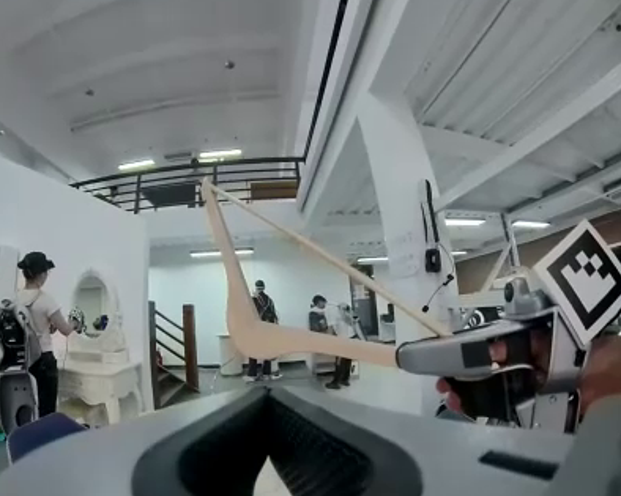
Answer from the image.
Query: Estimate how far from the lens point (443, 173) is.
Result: approx. 117.2 in
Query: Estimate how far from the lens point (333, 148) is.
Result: approx. 82.6 in
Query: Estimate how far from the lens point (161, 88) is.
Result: approx. 167.6 in
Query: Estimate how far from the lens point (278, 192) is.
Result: approx. 163.7 in
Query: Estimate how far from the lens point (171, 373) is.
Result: approx. 107.7 in
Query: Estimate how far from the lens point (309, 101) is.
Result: approx. 181.8 in
